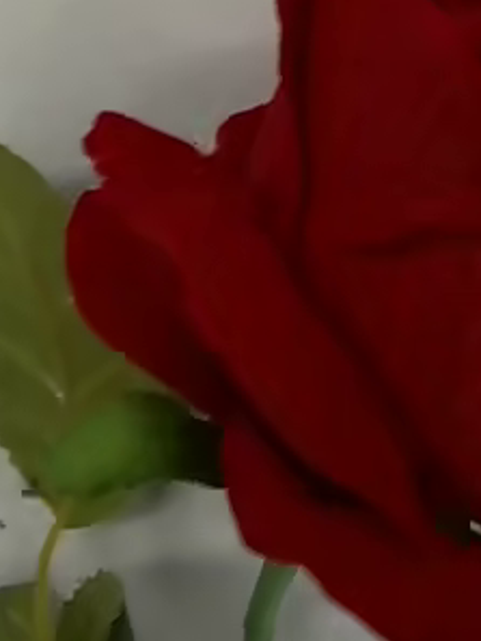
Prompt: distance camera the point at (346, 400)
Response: Depth: 7.9 cm.

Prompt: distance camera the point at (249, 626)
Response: Depth: 15.8 cm.

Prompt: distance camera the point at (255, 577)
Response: Depth: 15.5 cm.

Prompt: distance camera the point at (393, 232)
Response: Depth: 7.8 cm.

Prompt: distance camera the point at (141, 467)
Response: Depth: 9.3 cm.

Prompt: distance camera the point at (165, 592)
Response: Depth: 15.7 cm.

